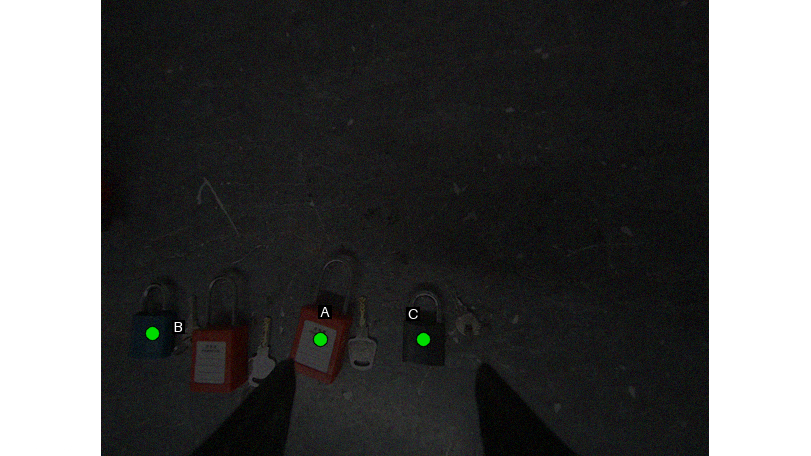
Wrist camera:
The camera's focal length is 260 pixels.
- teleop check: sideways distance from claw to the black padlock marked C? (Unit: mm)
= right: 32
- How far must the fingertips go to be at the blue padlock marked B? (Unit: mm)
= 247
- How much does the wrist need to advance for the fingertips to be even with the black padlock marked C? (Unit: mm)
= 75
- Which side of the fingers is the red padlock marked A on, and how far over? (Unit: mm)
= left: 46
